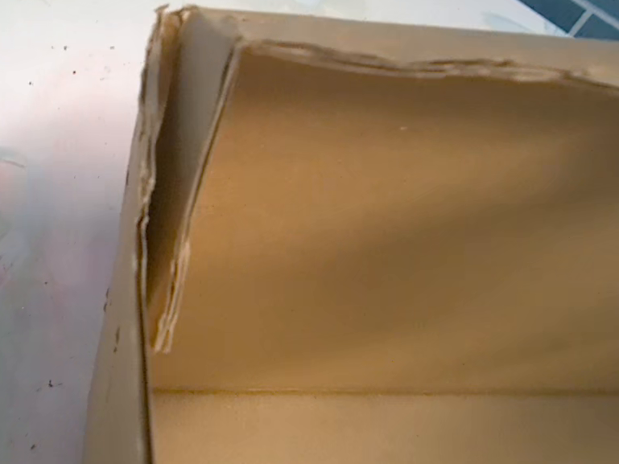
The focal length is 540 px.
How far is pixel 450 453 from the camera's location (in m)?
0.28

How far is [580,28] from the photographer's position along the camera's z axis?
70.7 centimetres

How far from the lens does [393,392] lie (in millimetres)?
289

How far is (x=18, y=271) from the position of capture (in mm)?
247

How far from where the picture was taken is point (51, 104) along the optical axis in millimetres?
324

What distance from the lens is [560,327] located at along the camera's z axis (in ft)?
0.90

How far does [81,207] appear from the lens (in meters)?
0.29

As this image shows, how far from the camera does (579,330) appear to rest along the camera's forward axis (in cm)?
28.0

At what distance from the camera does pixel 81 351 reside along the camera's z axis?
23.8cm
